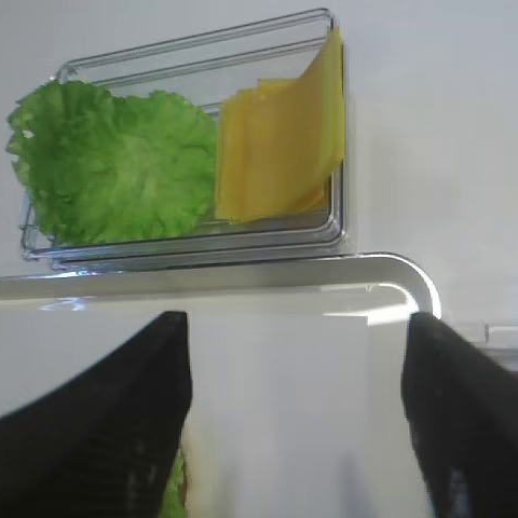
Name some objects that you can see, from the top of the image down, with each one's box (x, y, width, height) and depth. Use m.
1. clear plastic container: [22, 9, 323, 261], 0.353 m
2. yellow cheese slice: [216, 29, 128, 192], 0.310 m
3. green lettuce: [6, 81, 211, 163], 0.347 m
4. green lettuce: [159, 450, 27, 68], 0.284 m

